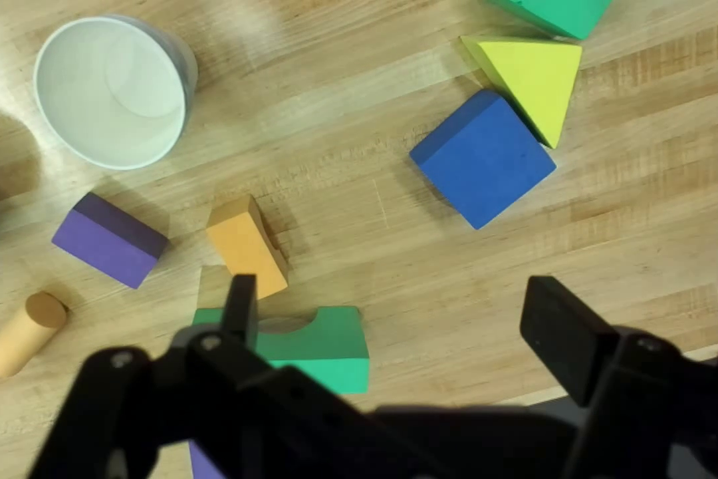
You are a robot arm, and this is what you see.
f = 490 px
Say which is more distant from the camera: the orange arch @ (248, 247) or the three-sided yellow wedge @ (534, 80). the orange arch
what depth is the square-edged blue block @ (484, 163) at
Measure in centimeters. 36.0 cm
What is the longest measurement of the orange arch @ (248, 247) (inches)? 3.3 in
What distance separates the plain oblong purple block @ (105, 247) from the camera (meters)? 0.382 m
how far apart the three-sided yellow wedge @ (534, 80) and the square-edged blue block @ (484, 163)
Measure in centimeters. 6.4 cm
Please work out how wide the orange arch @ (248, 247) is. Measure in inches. 1.8 in
